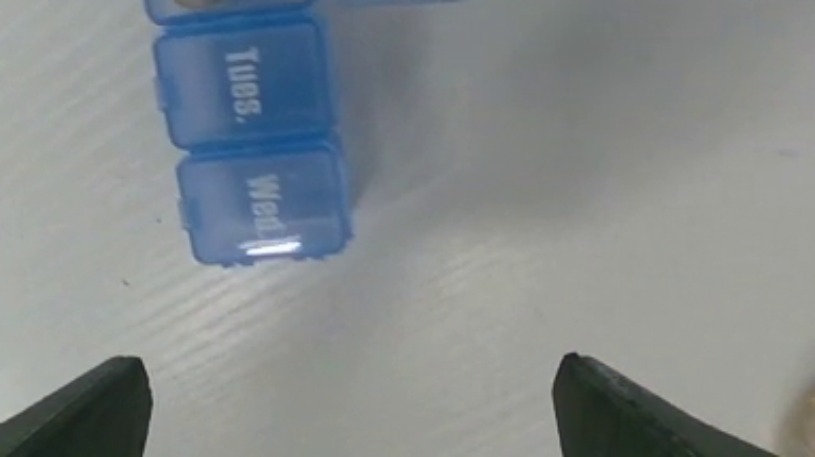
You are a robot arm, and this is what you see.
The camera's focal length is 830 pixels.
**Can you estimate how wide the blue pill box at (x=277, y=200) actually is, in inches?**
1.0 inches

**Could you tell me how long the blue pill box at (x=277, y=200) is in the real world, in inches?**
1.5 inches

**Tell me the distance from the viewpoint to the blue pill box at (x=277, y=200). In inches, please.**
7.7 inches

